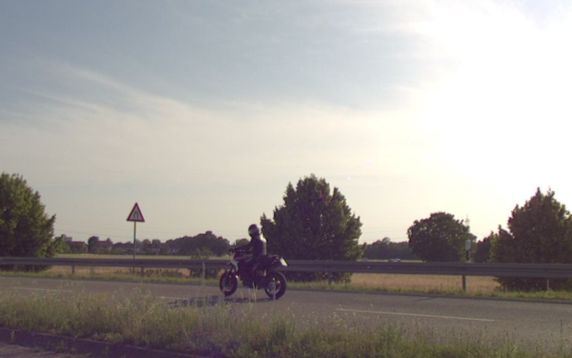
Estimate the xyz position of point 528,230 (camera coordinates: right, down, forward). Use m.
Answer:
(11.79, 2.49, 32.35)

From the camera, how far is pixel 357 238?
31.3m

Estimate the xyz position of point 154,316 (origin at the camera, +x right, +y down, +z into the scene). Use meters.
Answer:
(-1.74, 1.76, 8.46)

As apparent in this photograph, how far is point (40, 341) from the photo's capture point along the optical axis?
876cm

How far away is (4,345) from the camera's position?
911 centimetres

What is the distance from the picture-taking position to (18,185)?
119ft

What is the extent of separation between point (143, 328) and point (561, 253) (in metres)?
27.2

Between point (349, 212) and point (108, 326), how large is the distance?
2428cm

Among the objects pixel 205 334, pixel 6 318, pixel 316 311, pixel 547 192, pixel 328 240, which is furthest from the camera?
pixel 547 192

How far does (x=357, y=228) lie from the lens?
30.9 m

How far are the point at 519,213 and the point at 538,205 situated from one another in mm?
968

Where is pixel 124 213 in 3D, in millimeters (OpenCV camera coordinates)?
(-6110, 1270, 24573)

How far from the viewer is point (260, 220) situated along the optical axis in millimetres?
31217

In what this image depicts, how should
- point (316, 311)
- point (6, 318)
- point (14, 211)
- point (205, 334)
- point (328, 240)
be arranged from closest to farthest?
point (205, 334)
point (6, 318)
point (316, 311)
point (328, 240)
point (14, 211)

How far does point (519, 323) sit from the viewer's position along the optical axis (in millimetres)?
10906

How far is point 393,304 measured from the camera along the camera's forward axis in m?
14.2

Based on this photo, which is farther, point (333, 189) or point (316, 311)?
point (333, 189)

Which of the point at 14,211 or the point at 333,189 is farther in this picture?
the point at 14,211

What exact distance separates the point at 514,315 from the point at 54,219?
3004 cm

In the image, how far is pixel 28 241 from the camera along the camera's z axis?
3545 cm

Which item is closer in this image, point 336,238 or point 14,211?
point 336,238

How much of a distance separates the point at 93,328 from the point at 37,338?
2.70 feet

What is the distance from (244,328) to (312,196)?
2312 cm
